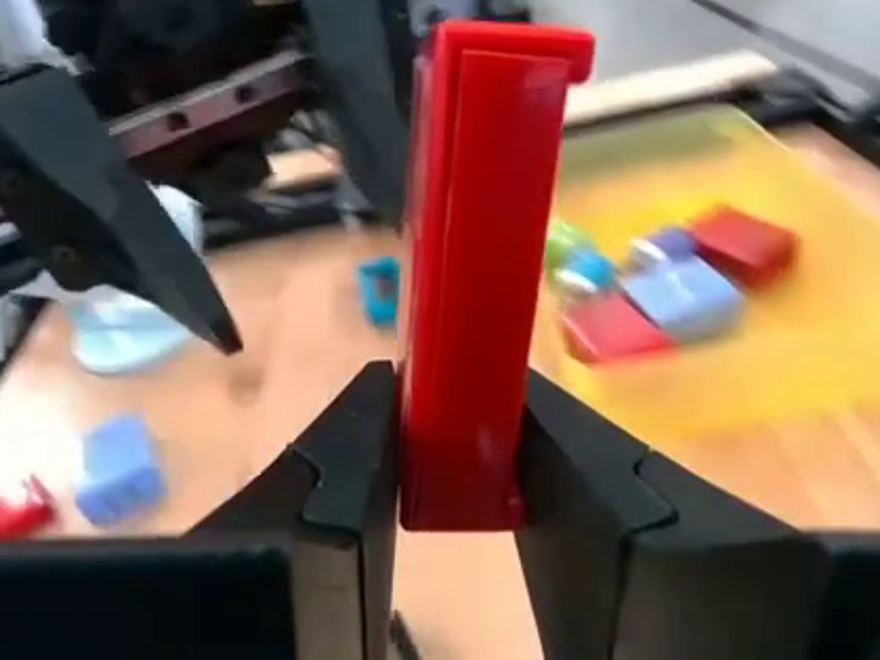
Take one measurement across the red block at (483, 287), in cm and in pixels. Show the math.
True size ≈ 6.1 cm
Edge pixels: (459, 531), (509, 25)
Size in the image = sqrt((509 - 459)^2 + (531 - 25)^2) = 508 px
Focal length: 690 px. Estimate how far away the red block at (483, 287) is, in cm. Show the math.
Depth = focal length * true size / size in the image = 690 * 6.1 / 508 = 8.3 cm
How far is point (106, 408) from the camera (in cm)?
48.8
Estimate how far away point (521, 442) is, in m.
0.09
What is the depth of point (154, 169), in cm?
19.4
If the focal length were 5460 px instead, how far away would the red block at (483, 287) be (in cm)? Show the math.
Depth = focal length * true size / size in the image = 5460 * 6.1 / 508 = 65.6 cm
